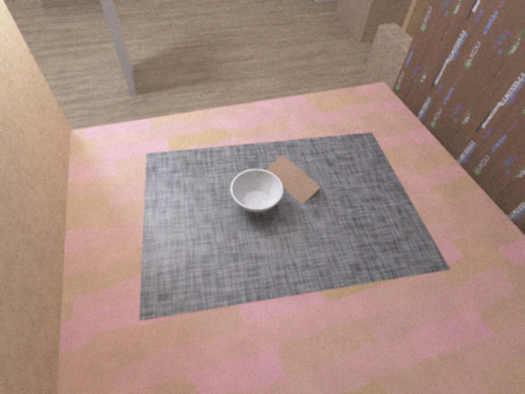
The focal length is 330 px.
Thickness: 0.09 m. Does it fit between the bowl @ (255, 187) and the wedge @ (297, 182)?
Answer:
no
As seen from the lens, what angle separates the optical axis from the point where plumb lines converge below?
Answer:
approx. 38 degrees
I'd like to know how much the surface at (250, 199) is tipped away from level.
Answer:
approx. 0 degrees
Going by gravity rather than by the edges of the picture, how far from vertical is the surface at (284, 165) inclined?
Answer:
approx. 70 degrees
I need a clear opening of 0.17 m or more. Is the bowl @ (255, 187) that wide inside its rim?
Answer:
no
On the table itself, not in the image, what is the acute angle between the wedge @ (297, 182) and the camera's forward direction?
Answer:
approx. 43 degrees
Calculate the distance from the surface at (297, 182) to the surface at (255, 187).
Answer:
approx. 0.10 m
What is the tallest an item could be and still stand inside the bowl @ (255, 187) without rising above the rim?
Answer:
approx. 0.04 m
